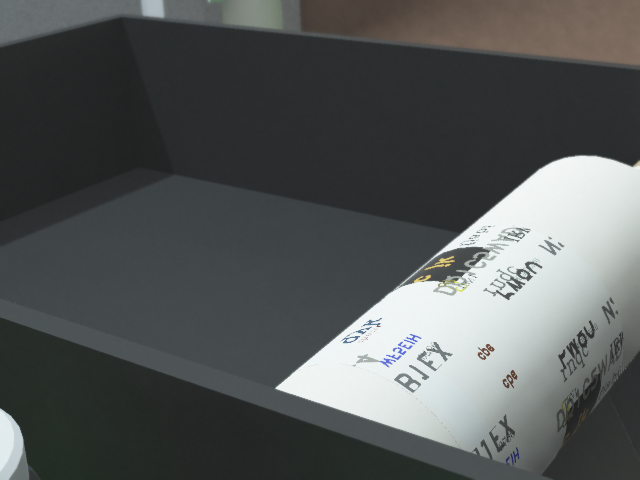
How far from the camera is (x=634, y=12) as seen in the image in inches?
148.74

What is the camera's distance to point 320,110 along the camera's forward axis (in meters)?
0.762

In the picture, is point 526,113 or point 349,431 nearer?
point 349,431

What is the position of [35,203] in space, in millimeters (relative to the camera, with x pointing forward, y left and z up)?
(811, 202, 26)

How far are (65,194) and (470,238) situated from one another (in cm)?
45.0

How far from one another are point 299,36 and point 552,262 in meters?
0.361

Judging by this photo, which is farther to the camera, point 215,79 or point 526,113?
point 215,79

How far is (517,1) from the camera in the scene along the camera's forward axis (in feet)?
13.388

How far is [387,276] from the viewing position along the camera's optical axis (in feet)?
2.194

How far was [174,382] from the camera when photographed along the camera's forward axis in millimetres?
321

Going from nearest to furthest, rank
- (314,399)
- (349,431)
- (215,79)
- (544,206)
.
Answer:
(349,431)
(314,399)
(544,206)
(215,79)

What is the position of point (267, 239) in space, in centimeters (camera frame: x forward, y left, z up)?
(73.3, 3.4, 0.0)

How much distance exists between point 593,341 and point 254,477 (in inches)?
6.63

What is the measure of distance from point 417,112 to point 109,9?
3.604 meters

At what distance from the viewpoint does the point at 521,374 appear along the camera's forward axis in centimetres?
39.4

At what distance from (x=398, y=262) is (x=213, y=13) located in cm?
395.0

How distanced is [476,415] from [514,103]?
336mm

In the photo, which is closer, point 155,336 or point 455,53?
point 155,336

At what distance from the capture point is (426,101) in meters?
0.709

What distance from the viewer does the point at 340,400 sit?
0.359 m

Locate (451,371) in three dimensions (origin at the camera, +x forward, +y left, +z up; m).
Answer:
(0.378, -0.043, -0.043)

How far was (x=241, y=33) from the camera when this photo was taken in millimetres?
781

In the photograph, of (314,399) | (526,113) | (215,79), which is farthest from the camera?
(215,79)
